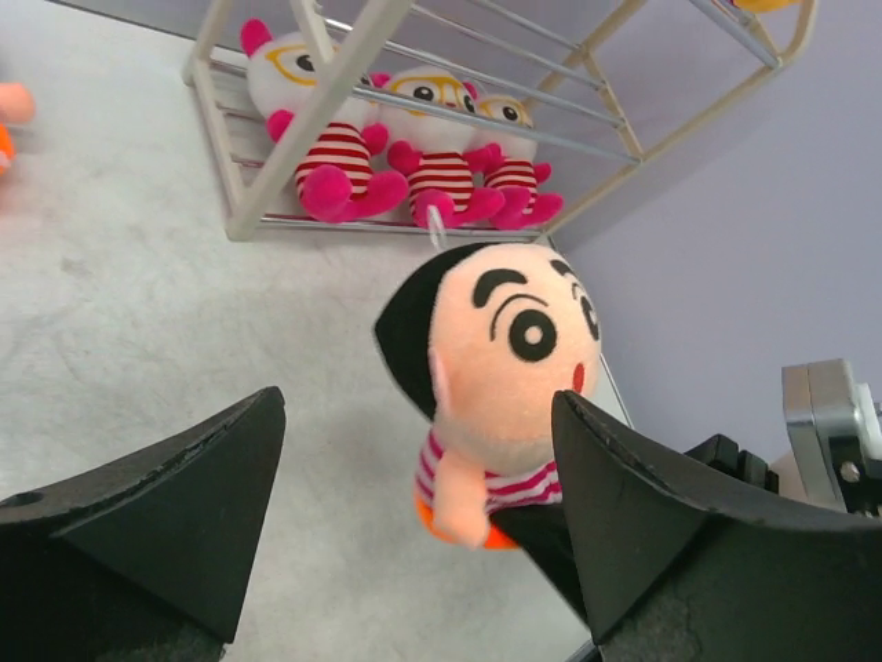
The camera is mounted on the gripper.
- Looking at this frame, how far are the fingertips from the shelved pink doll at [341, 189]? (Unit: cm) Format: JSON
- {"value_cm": 34.9}
